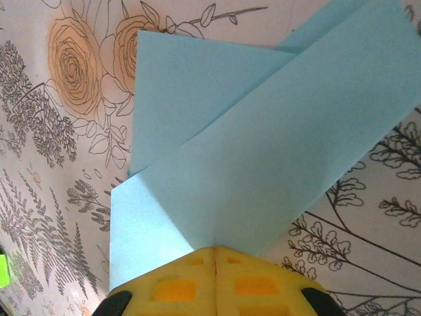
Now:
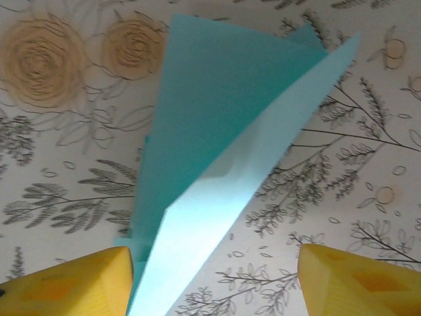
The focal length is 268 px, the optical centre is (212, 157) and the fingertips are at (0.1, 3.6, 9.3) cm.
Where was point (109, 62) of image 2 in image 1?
[119, 73]
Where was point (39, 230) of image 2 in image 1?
[86, 217]
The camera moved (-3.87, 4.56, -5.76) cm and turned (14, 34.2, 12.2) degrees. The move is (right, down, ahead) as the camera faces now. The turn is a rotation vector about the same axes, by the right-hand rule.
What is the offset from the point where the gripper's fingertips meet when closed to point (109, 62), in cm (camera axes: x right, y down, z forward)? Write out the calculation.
In image 1: (119, 73)
Lens distortion: small
With the camera's turn undone = (119, 73) rotated by (-14, -34.2, -12.2) degrees = (-155, 171)
Shift in x = -155 − 109 = -264 px
Pixels from centre = -155 − 212 = -367 px
Depth = (focal length × move right − pixels from centre × move ahead) / shift = (268 × (-3.87) − (-367) × (-5.76)) / (-264) = (-1037.16 − 2113.92) / (-264) = -3151.08 / (-264) = 11.9 cm
Right of the camera = (x − centre x) × depth / focal length = (109 − 212) × 11.9 / 268 = -4.6 cm
Down from the camera = (y − centre y) × depth / focal length = (62 − 157) × 11.9 / 268 = -4.2 cm
From the fingertips = (right, down, depth) − fingertips = (-4.6, -4.2, 11.9) − (0.1, 3.6, 9.3) = (-4.7, -7.8, 2.6) cm
Is that point where the fingertips would close? no
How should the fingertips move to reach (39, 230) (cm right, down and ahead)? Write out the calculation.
In image 1: (86, 217)
Lens distortion: small
With the camera's turn undone = (86, 217) rotated by (-14, -34.2, -12.2) degrees = (-249, 462)
Shift in x = -249 − 39 = -288 px
Pixels from centre = -249 − 212 = -461 px
Depth = (focal length × move right − pixels from centre × move ahead) / shift = (268 × (-3.87) − (-461) × (-5.76)) / (-288) = (-1037.16 − 2655.36) / (-288) = -3692.52 / (-288) = 12.8 cm
Right of the camera = (x − centre x) × depth / focal length = (39 − 212) × 12.8 / 268 = -8.3 cm
Down from the camera = (y − centre y) × depth / focal length = (230 − 157) × 12.8 / 268 = 3.5 cm
From the fingertips = (right, down, depth) − fingertips = (-8.3, 3.5, 12.8) − (0.1, 3.6, 9.3) = (-8.4, -0.1, 3.5) cm
Is that point where the fingertips would close? no
